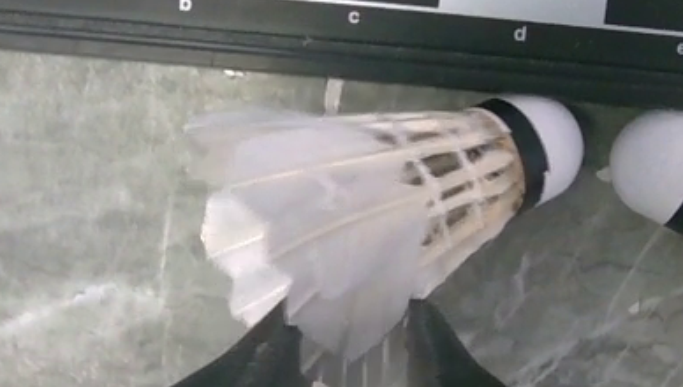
What's the camera's distance to the spot at 249,368? (Unit: centimeters) Leave out the unit.
10
Need the camera-distance difference: the spot at 41,136 minus the white shuttlecock at pixel 382,213. (Unit: centimeters) Leave out the unit.
4
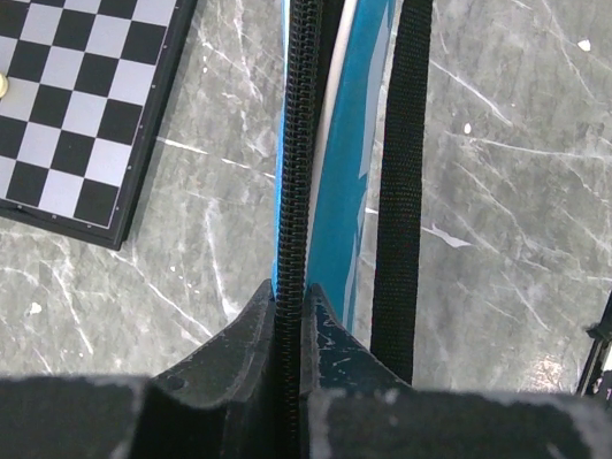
What's the camera's distance to the spot at 8,315? (Unit: centimeters) Leave out the unit.
45
Need the camera-distance difference: the spot at 254,208 minus the spot at 587,425. (Unit: centimeters) Leave out the unit.
38
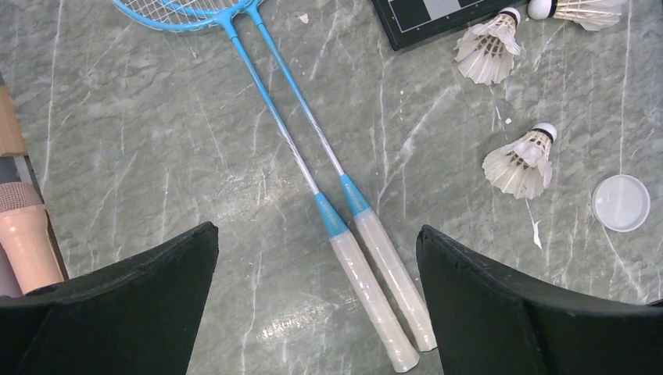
What's the camera's distance to the spot at 543,148? (Unit: centimeters) Leave out the unit.
35
Need the camera-distance difference: the small round lid at pixel 621,201 minus the spot at 170,276. (Unit: centimeters) Leave out the unit.
29
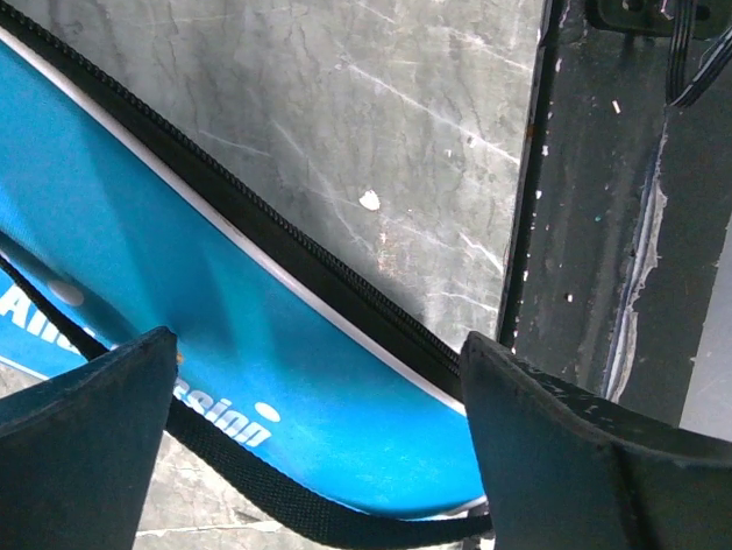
What's the camera's distance to the black strap at pixel 231,445? (Unit: centimeters) Leave out the unit.
17
